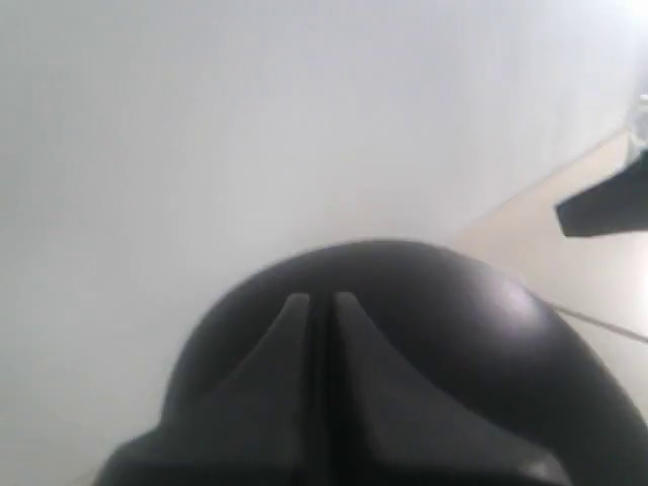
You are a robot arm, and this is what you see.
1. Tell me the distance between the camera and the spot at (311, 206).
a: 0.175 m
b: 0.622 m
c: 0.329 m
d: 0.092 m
b: 0.622 m
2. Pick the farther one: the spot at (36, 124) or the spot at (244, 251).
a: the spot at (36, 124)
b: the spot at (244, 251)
b: the spot at (244, 251)
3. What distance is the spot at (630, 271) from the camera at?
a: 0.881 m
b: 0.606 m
a: 0.881 m
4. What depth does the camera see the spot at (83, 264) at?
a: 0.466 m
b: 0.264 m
a: 0.466 m
